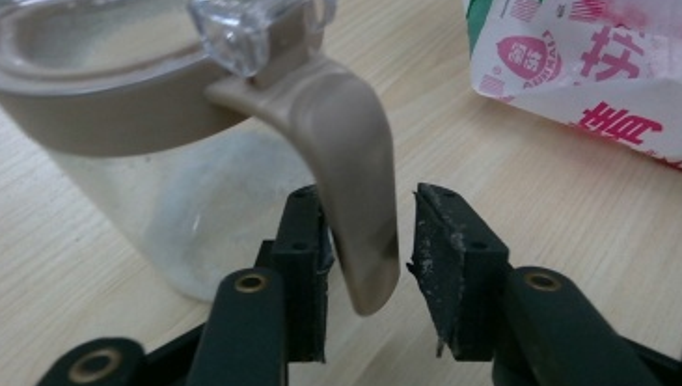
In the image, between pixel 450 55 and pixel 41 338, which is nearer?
pixel 41 338

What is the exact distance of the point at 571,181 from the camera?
0.159 m

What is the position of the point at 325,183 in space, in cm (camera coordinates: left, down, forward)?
(0.3, -0.2, 7.9)

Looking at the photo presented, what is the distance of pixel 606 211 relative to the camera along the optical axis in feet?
0.492

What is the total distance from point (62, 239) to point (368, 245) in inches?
5.61

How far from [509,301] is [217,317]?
0.048 m

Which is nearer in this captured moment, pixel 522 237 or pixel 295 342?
pixel 295 342

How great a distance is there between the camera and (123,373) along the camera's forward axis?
0.054 m

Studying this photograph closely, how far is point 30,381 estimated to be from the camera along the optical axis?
0.132m

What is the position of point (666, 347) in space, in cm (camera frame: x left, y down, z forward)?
(-9.7, 4.6, 12.0)

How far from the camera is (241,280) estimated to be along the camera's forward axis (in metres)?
0.070

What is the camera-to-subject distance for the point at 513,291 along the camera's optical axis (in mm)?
68

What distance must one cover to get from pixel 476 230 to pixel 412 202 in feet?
0.268

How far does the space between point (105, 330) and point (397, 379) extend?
101 millimetres

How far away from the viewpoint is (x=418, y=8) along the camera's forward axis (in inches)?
9.83

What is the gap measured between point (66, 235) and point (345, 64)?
15.6cm

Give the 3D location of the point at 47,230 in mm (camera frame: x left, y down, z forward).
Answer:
(124, 16, 169)

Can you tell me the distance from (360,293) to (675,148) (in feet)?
0.437

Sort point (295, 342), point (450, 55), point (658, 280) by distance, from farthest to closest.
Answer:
point (450, 55) → point (658, 280) → point (295, 342)

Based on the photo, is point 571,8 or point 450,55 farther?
point 450,55

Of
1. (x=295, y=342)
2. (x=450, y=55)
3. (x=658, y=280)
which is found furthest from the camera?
(x=450, y=55)

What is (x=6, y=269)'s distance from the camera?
0.521 feet

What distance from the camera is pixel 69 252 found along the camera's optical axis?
0.161m
